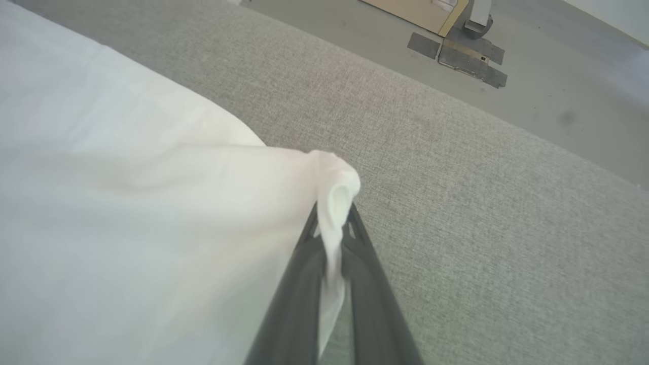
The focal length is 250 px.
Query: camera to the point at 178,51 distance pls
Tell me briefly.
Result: Somewhere near 140mm.
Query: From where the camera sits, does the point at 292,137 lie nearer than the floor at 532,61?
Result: Yes
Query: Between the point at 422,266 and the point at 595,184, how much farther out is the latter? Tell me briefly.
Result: My estimate is 33mm.
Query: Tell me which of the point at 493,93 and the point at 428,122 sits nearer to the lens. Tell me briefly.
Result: The point at 428,122, it seems.
